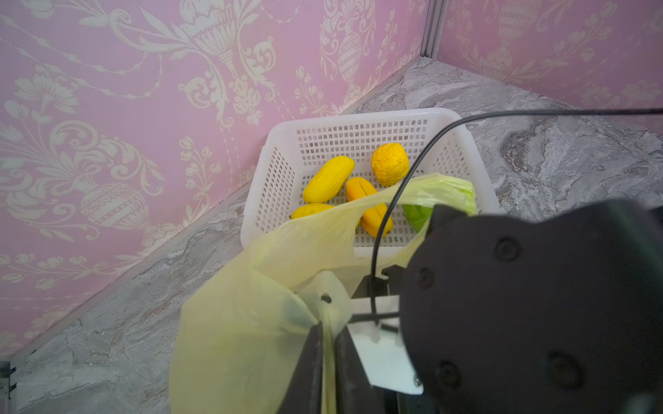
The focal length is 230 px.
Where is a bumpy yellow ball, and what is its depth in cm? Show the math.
Pixel: (390, 163)
Endpoints: (373, 172), (406, 155)
Size in pixels = √((406 - 373)² + (172 - 155)²) = 37 px
Actual size ≈ 6.5 cm
Distance = focal length · actual size / size in pixels = 230 · 6.5 / 37 = 40.4 cm
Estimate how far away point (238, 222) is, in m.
0.480
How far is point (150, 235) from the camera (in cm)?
46.6
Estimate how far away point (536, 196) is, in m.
0.416
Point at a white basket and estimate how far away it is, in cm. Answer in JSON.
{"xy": [302, 143], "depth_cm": 46.2}
